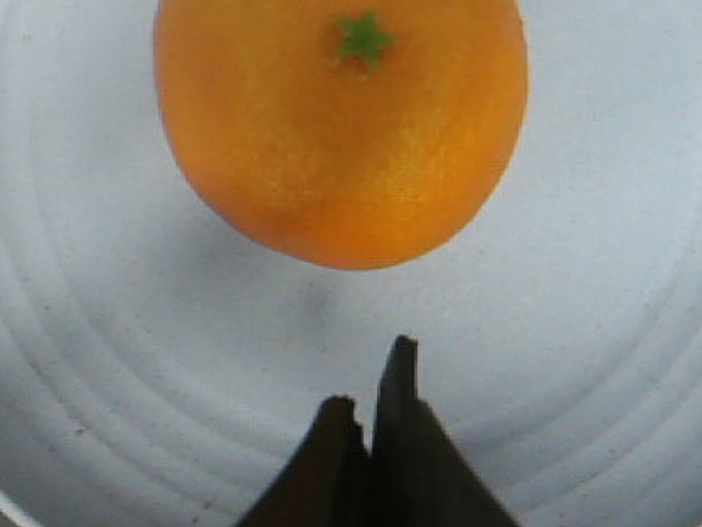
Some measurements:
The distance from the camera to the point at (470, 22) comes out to 14 centimetres.
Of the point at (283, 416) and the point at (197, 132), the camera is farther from the point at (283, 416).
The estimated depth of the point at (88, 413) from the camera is 19 centimetres.
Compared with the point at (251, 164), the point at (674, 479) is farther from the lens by 4 centimetres.
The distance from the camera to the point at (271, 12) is 14 centimetres.
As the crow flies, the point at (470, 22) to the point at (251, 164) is 5 centimetres.
